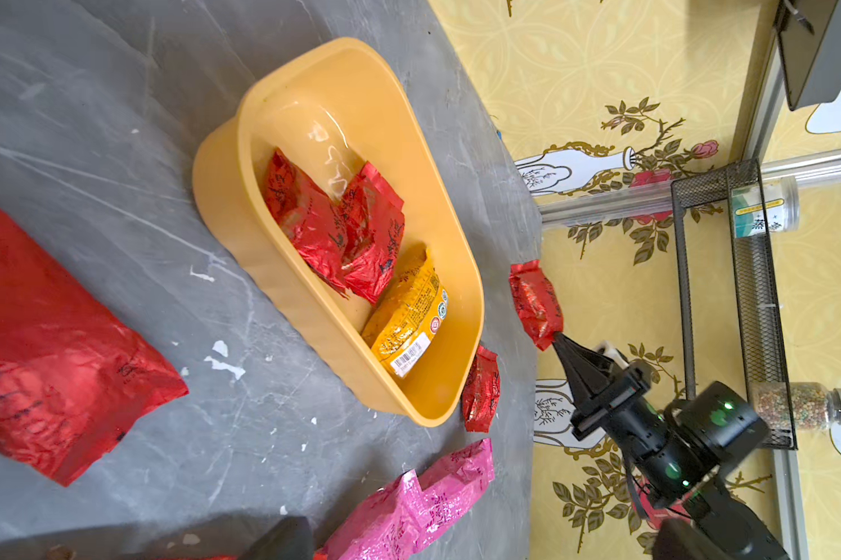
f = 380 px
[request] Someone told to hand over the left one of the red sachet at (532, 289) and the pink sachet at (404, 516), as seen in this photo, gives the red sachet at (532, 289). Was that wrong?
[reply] yes
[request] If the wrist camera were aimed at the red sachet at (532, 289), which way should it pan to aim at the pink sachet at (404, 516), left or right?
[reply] left
